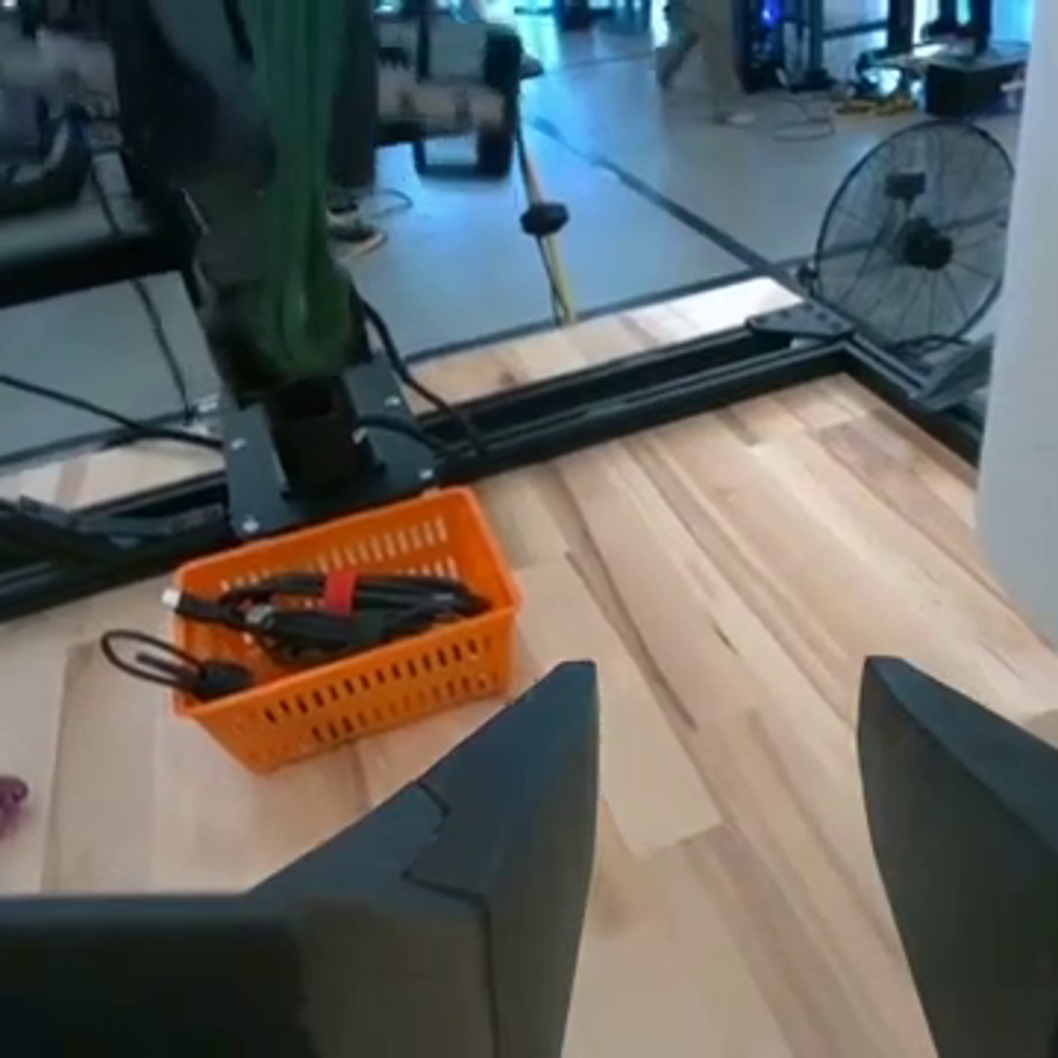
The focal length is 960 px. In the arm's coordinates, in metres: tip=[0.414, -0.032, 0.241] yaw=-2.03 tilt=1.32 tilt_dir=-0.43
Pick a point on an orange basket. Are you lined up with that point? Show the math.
Orange basket: pixel (315, 636)
Where the gripper would land, going straight down: below the picture
Gap right in the picture ≈ -0.187 m
Gap up in the picture ≈ 0.259 m
Picture right, in the arm's axes = (cos(yaw), sin(yaw)) = (cos(-2.03), sin(-2.03)) = (-0.443, -0.896)
Picture up, in the arm's axes = (-sin(yaw), cos(yaw)) = (0.896, -0.443)
Move = gap right * picture right + gap up * picture up = -0.187 * (-0.443, -0.896) + 0.259 * (0.896, -0.443) = (0.315, 0.053) m
Goal = tip + move = (0.414, -0.032) + (0.315, 0.053) = (0.729, 0.021) m
Length of the move = sqrt(0.315^2 + 0.053^2) = 0.319 m
Lined up (within 0.02 m)? 0.319 >= 0.02, so no
